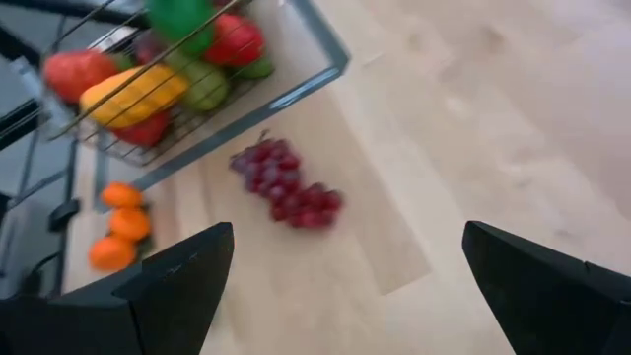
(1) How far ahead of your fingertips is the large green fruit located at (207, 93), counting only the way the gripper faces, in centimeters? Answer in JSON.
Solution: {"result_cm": 32.5}
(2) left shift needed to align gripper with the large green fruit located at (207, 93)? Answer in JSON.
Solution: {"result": true}
